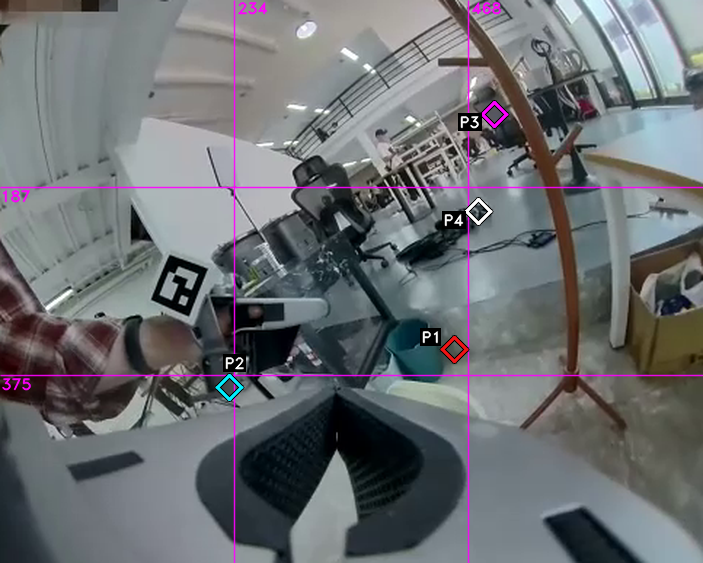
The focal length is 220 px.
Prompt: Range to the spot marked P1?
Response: Relative to the camera, the spot marked P1 sits at a depth of 1.125 metres.

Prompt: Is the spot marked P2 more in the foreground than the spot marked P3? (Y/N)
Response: Y

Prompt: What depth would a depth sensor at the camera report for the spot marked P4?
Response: The spot marked P4 has a depth from the camera of 1.754 metres.

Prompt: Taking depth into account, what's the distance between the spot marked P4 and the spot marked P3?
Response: The 3D distance between the spot marked P4 and the spot marked P3 comes to 1.766 metres.

